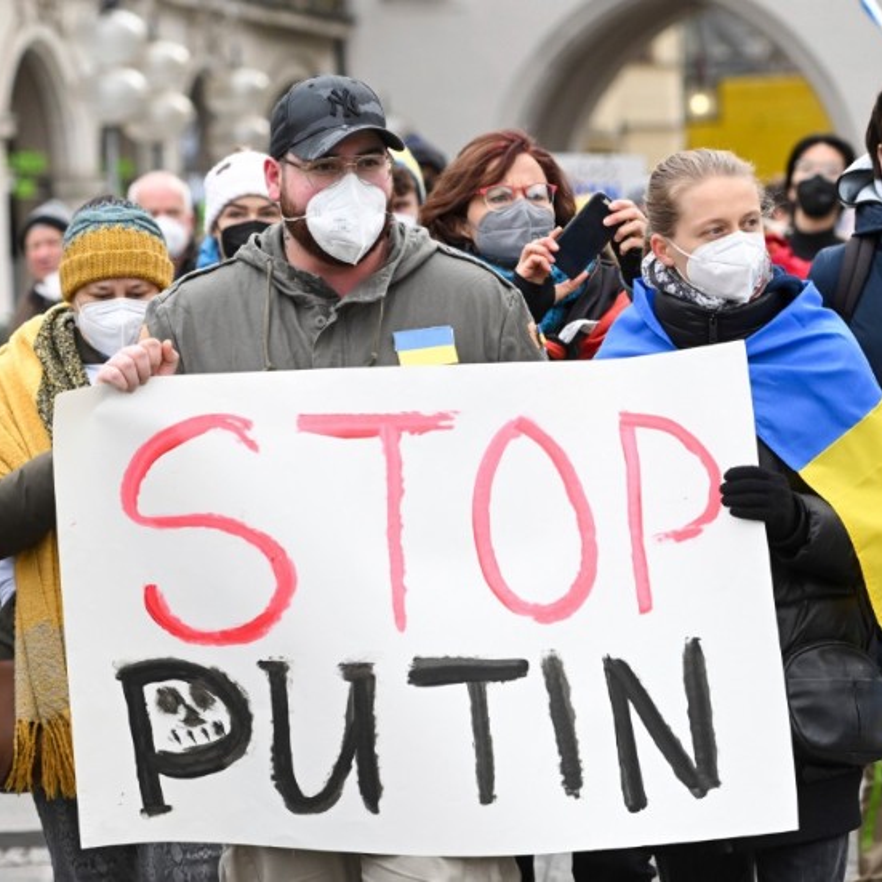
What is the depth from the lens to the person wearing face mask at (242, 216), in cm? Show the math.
Edge pixels: (242, 149), (231, 256)
Physical size parallel to the image plane: about 29.8 cm
Size in pixels = sqrt((242 - 231)^2 + (256 - 149)^2) = 108 px
Focal length: about 5000 px
Distance from the camera = focal length * physical size / size in pixels = 5000 * 29.8 / 108 = 1379.6 cm
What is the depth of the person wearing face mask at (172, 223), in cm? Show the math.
Edge pixels: (138, 176), (194, 267)
Physical size parallel to the image plane: about 39.0 cm
Size in pixels = sqrt((194 - 138)^2 + (267 - 176)^2) = 107 px
Distance from the camera = focal length * physical size / size in pixels = 5000 * 39.0 / 107 = 1822.4 cm
